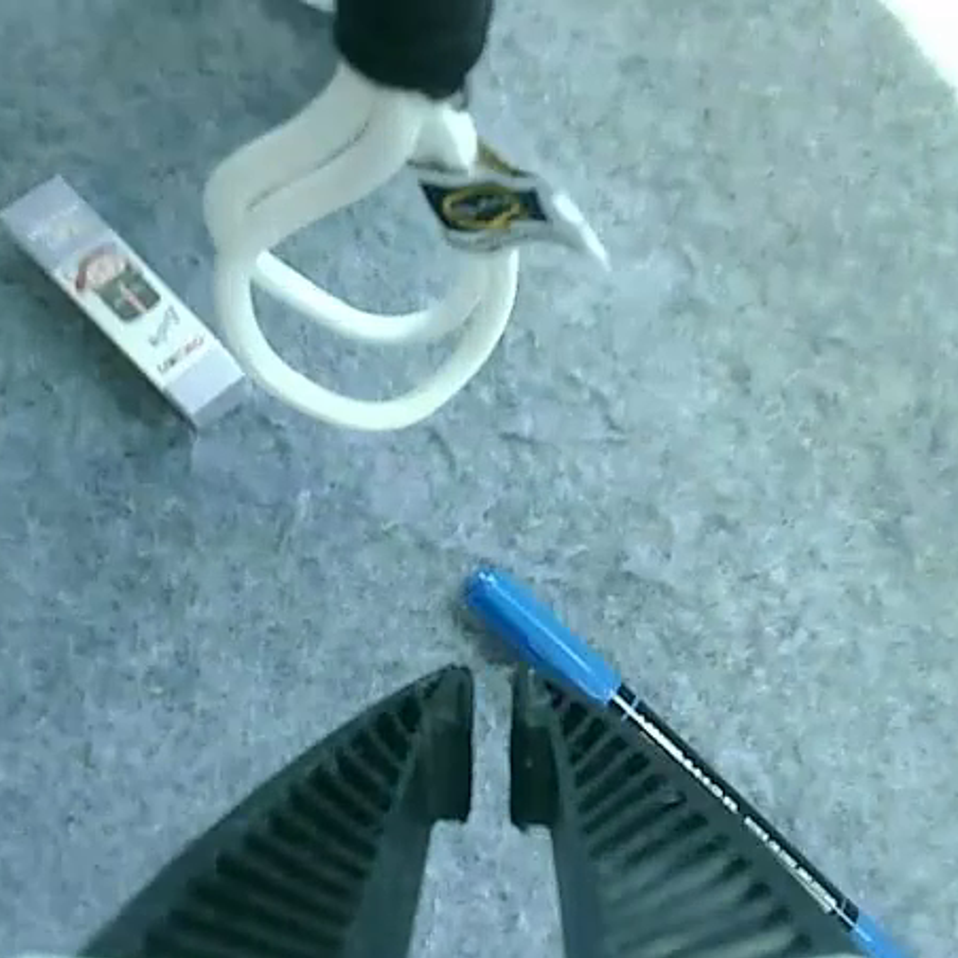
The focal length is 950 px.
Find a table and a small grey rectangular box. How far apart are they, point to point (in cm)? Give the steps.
Table: at (944, 533), depth ≈ 24.8 cm
Small grey rectangular box: at (123, 297), depth ≈ 20.2 cm
Offset across the image ≈ 19.9 cm
Depth offset = 24.8 - 20.2 = 4.6 cm
Total distance = √(offset across the image² + depth offset²) = √(19.9² + 4.6²) = 20.4 cm
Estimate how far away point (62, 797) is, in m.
0.194
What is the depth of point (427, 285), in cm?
23.2
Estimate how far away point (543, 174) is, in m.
0.247
